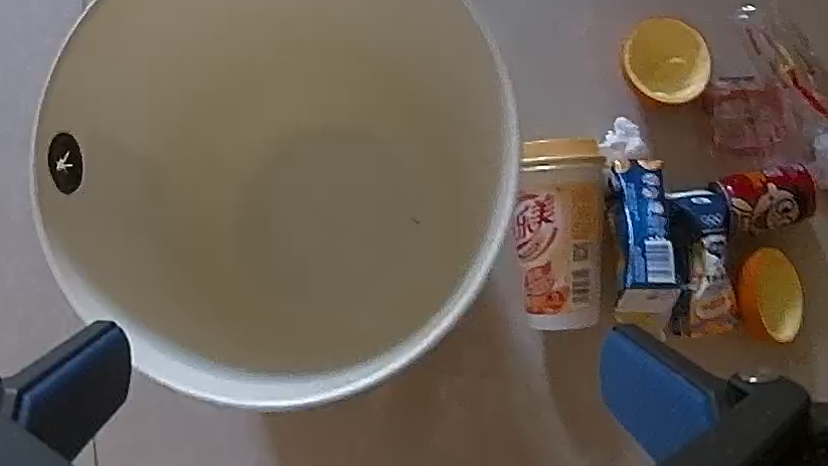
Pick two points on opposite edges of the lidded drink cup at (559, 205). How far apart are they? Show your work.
Physical size ≈ 14.0 cm
Edges: (559, 139), (559, 330)
Size in the image = 330 − 139 = 191 px
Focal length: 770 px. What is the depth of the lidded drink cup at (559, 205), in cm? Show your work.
Depth = focal length × physical size ÷ size in the image = 770 × 14.0 ÷ 191 = 56.4 cm
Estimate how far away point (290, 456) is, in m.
0.58
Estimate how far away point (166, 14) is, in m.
0.44
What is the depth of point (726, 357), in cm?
56.8
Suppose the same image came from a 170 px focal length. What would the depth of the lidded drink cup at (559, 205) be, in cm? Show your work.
Depth = focal length × physical size ÷ size in the image = 170 × 14.0 ÷ 191 = 12.5 cm
